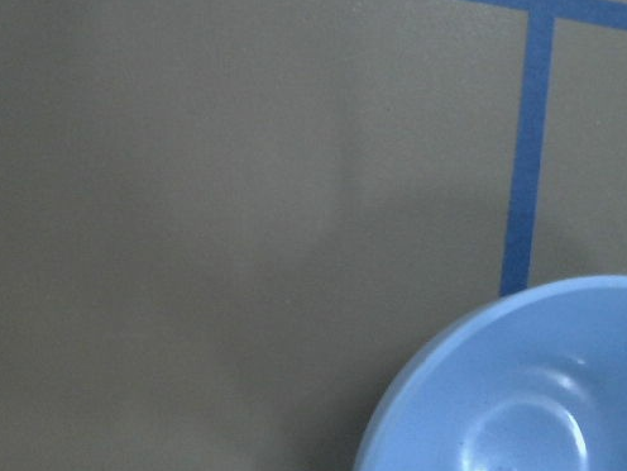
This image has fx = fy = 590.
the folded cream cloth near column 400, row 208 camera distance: folded cream cloth not found
blue bowl (x, y): column 555, row 410
viewer distance to the point at column 22, row 275: 18 centimetres
the point at column 451, row 20 depth: 20 centimetres
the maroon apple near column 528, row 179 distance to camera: not found
